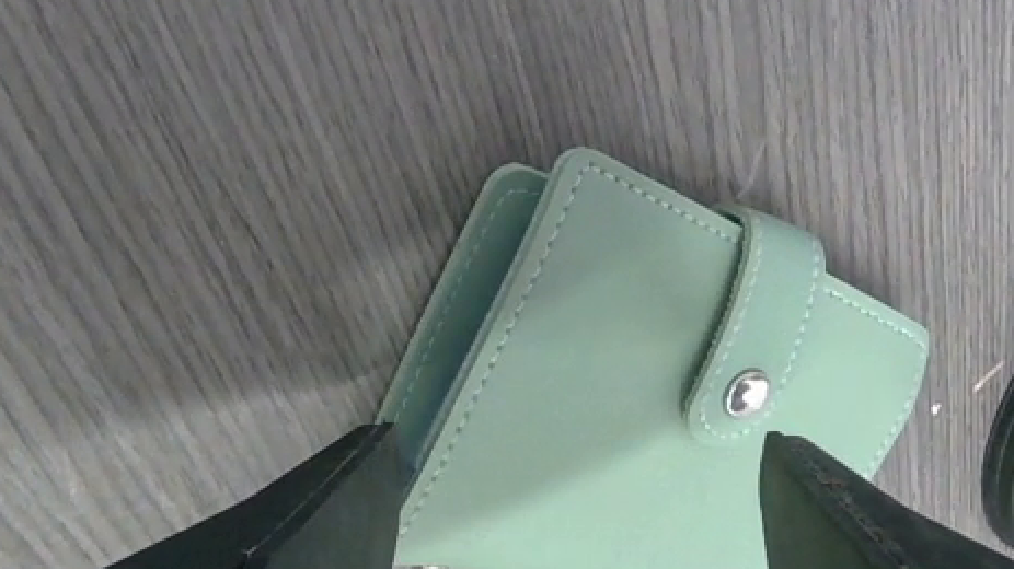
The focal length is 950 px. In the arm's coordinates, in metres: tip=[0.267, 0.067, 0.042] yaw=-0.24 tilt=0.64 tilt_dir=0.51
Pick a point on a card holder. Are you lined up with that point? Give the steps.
Card holder: at (642, 333)
Going straight down, the gripper lands at: (527, 406)
Error right in the image ≈ 0.023 m
Error up in the image ≈ 0.009 m
Image right, in the arm's axes = (cos(yaw), sin(yaw)) = (cos(-0.24), sin(-0.24)) = (0.971, -0.238)
Image up, in the arm's axes = (-sin(yaw), cos(yaw)) = (0.238, 0.971)
Move = error right · image right + error up · image up = 0.023 · (0.971, -0.238) + 0.009 · (0.238, 0.971) = (0.024, 0.003) m
Goal = tip + move = (0.267, 0.067) + (0.024, 0.003) = (0.291, 0.070) m
Distance to move = √(0.024² + 0.003²) = 0.024 m
Lined up (within 0.02 m)? 0.024 ≥ 0.02, so no
